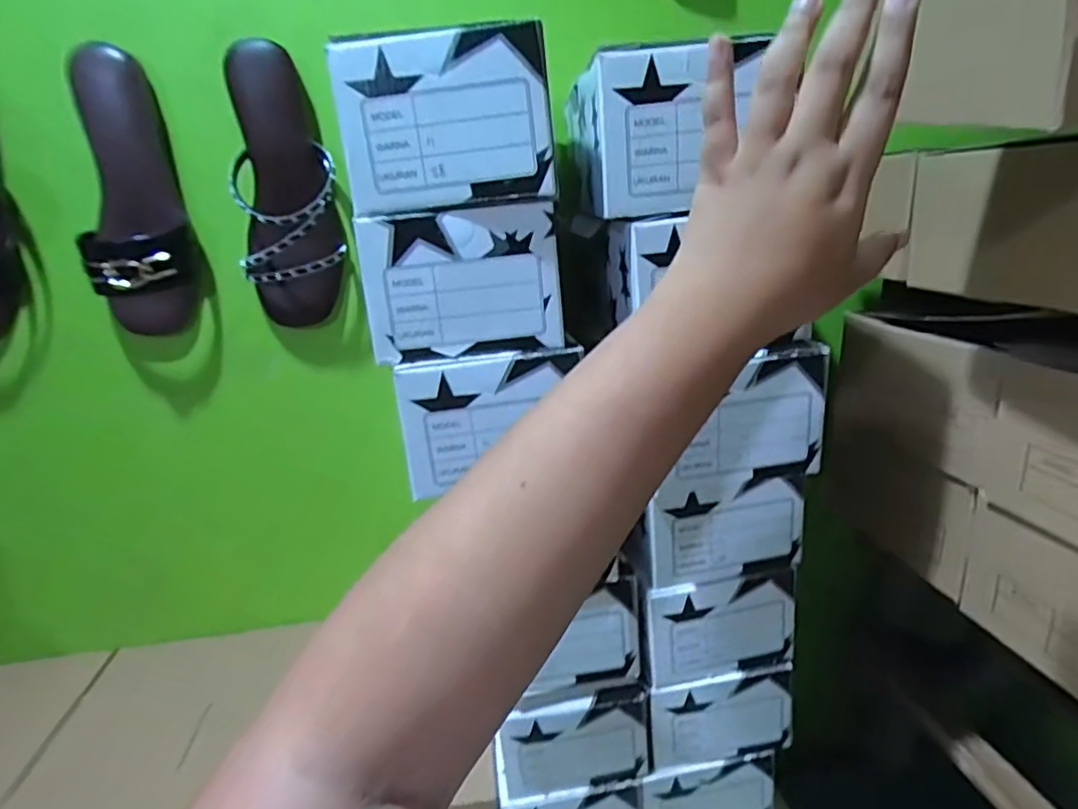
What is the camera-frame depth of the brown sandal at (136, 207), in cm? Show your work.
Opposite edges: (84, 43), (162, 335)
Real span parallel to the image plane ~ 26.8 cm
Span in the image = sqrt((162 - 84)**2 + (335 - 43)**2) = 302 px
Focal length ~ 610 px
Depth = focal length * real span / span in the image = 610 * 26.8 / 302 = 54.1 cm
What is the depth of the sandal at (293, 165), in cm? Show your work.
Opposite edges: (257, 37), (302, 328)
Real span parallel to the image plane ~ 27.0 cm
Span in the image = sqrt((302 - 257)**2 + (328 - 37)**2) = 294 px
Depth = focal length * real span / span in the image = 610 * 27.0 / 294 = 56.0 cm
